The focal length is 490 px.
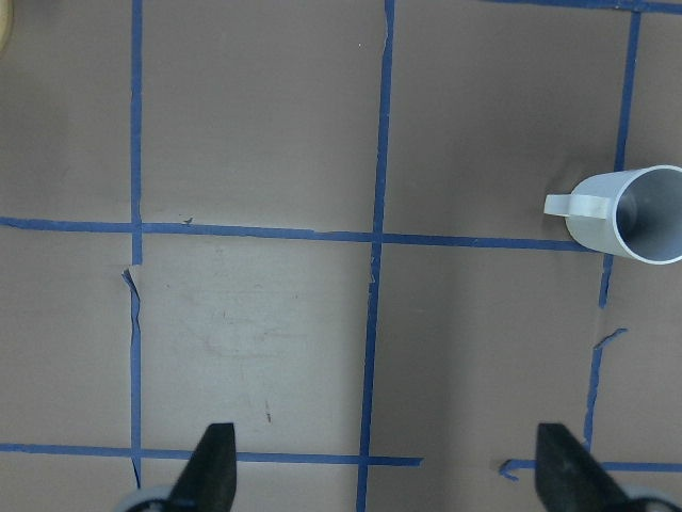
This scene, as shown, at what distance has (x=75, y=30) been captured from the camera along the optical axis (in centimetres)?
46.8

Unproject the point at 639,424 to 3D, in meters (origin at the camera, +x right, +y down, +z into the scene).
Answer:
(0.321, 0.180, 0.534)

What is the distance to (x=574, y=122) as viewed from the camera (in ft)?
1.62

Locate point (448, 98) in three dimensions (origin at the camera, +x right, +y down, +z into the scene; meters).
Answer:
(0.102, -0.156, 0.486)

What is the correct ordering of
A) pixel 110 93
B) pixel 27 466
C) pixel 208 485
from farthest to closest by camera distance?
pixel 27 466 > pixel 110 93 > pixel 208 485

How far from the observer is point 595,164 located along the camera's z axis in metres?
0.50

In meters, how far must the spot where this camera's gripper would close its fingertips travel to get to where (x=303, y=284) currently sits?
0.35

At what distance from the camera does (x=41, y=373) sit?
508mm

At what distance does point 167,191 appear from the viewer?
19.24 inches

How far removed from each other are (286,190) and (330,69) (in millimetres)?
124

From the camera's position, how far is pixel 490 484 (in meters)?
0.54

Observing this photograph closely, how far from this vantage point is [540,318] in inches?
20.33

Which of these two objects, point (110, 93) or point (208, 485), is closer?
point (208, 485)

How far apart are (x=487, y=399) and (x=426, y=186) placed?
0.770 feet

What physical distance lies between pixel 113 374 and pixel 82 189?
191 mm

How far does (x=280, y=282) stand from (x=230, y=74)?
8.21 inches

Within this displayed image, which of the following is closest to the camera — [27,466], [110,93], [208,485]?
[208,485]

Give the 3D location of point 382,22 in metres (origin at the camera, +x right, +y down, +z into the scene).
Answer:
(0.037, -0.226, 0.475)

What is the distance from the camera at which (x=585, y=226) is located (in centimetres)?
45.6

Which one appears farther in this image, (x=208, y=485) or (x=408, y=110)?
(x=408, y=110)

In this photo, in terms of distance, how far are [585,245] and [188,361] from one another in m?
0.42

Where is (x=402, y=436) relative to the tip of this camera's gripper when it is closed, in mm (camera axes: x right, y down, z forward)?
(50, 133, 367)

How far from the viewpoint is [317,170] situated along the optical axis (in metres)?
0.49

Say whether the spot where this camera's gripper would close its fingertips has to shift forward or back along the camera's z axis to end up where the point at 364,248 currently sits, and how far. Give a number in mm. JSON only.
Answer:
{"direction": "forward", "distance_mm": 341}

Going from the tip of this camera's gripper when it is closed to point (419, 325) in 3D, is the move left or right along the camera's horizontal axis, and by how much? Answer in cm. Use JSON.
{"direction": "right", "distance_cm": 6.6}

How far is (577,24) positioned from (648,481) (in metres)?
0.49
